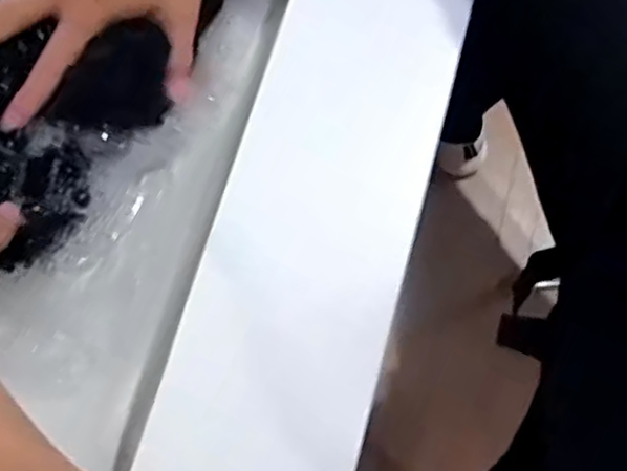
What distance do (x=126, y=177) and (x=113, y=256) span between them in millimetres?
50

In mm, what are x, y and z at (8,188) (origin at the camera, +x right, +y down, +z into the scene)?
(-188, -30, 440)

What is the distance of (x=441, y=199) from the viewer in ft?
3.62

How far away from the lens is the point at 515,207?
121.4 centimetres

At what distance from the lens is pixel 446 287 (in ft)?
3.63

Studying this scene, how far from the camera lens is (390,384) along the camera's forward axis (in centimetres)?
112.1

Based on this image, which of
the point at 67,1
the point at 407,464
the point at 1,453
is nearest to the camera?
the point at 1,453

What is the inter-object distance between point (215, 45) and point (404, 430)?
31.77 inches

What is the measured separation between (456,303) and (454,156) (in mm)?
255

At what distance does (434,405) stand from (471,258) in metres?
0.23

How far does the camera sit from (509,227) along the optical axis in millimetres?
1217

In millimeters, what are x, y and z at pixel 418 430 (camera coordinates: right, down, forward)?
(160, 290, 1113)

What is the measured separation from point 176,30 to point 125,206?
0.12 metres

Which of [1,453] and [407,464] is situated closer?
[1,453]

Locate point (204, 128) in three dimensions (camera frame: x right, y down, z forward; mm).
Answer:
(-69, -68, 445)

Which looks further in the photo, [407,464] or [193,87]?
[407,464]

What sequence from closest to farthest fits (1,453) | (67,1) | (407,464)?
1. (1,453)
2. (67,1)
3. (407,464)

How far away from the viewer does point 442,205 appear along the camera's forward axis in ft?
3.62

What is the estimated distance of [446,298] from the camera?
1.11m

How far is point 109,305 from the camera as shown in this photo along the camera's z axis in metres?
0.44

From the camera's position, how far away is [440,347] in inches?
43.99

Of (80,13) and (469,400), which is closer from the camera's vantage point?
(80,13)

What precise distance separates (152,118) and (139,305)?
117mm
